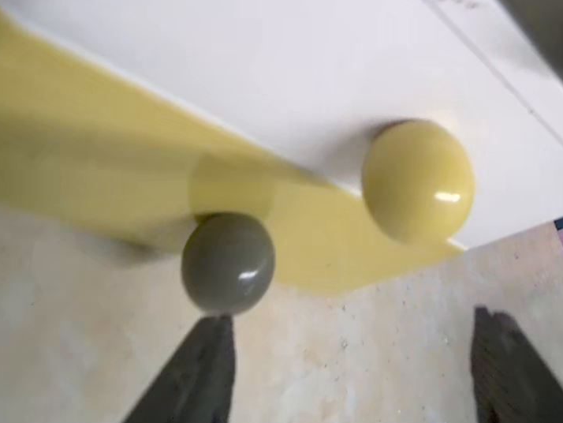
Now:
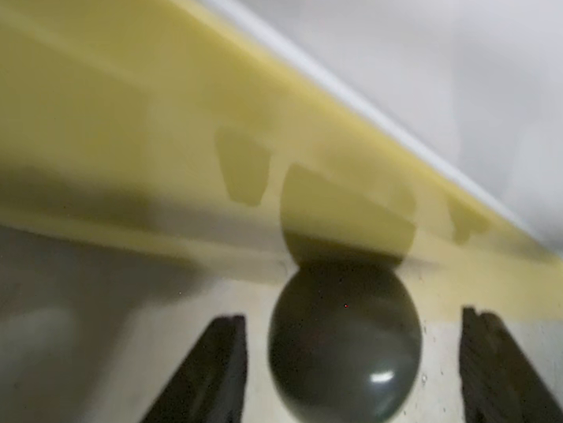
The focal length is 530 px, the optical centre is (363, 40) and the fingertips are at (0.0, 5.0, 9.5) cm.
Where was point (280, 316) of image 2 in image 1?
[187, 248]
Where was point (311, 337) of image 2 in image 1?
[203, 256]
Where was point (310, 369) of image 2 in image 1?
[203, 275]
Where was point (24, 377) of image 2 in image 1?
[36, 299]
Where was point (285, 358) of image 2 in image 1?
[189, 272]
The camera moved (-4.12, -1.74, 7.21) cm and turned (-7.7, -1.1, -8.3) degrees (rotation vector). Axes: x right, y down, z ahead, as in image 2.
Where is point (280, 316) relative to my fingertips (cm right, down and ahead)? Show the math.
In image 1: (187, 248)
Lens distortion: small
With the camera's turn undone = (187, 248) rotated by (7.7, 1.1, 8.3) degrees = (183, 144)
Shift in y = 144 - 316 = -172 px
Pixels from centre = 144 - 40 = 104 px
Depth = (focal length * move down - pixels from centre * move ahead) / shift = (530 * (-1.74) - 104 * 7.21) / (-172) = (-922.2 - 749.84) / (-172) = -1672.04 / (-172) = 9.7 cm
Right of the camera ≈ -1.5 cm
Down from the camera ≈ 4.7 cm
Offset = (right, down, depth) - fingertips = (-1.5, 4.7, 9.7) - (0.0, 5.0, 9.5) = (-1.5, -0.3, 0.2) cm
Between the fingers? yes
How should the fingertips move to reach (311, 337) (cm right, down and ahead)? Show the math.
In image 1: (203, 256)
Lens distortion: small
With the camera's turn undone = (203, 256) rotated by (7.7, 1.1, 8.3) degrees = (197, 153)
Shift in y = 153 - 337 = -184 px
Pixels from centre = 153 - 40 = 113 px
Depth = (focal length * move down - pixels from centre * move ahead) / shift = (530 * (-1.74) - 113 * 7.21) / (-184) = (-922.2 - 814.73) / (-184) = -1736.93 / (-184) = 9.4 cm
Right of the camera ≈ -0.9 cm
Down from the camera ≈ 5.0 cm
Offset = (right, down, depth) - fingertips = (-0.9, 5.0, 9.4) - (0.0, 5.0, 9.5) = (-0.9, 0.0, -0.1) cm
Between the fingers? yes
